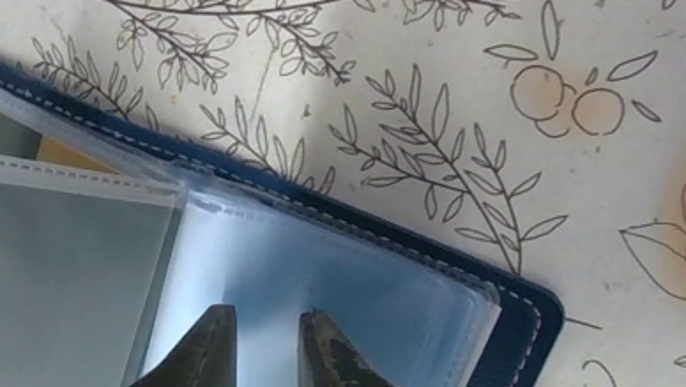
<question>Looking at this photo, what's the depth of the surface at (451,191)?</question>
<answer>14.5 centimeters.</answer>
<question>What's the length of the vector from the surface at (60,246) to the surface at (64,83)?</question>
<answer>4.4 centimeters.</answer>
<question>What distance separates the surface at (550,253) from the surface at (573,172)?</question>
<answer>1.5 centimeters.</answer>
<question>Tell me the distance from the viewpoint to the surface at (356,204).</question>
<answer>15.1 centimeters.</answer>
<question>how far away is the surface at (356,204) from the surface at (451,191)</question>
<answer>1.9 centimeters.</answer>
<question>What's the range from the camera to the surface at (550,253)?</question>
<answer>14.2 centimeters.</answer>
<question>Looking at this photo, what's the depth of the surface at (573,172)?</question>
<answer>13.9 centimeters.</answer>
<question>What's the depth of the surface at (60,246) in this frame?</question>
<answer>14.1 centimeters.</answer>
